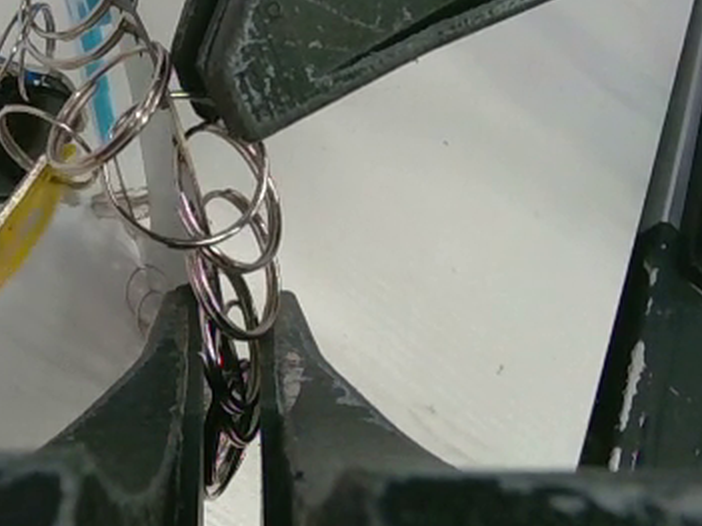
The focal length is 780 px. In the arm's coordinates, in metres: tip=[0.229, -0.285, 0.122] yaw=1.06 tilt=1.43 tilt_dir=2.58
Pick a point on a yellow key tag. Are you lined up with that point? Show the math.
Yellow key tag: pixel (25, 199)
Where the gripper would land if it went straight down: (116, 445)
Gap right in the picture ≈ -0.041 m
Gap up in the picture ≈ 0.015 m
Picture right, in the arm's axes = (cos(yaw), sin(yaw)) = (cos(1.06), sin(1.06)) = (0.489, 0.872)
Picture up, in the arm's axes = (-sin(yaw), cos(yaw)) = (-0.872, 0.489)
Move = gap right × picture right + gap up × picture up = -0.041 × (0.489, 0.872) + 0.015 × (-0.872, 0.489) = (-0.033, -0.028) m
Goal = tip + move = (0.229, -0.285) + (-0.033, -0.028) = (0.196, -0.313) m
Distance to move = √((-0.033)² + (-0.028)²) = 0.043 m
Lined up (within 0.02 m)? 0.043 ≥ 0.02, so no
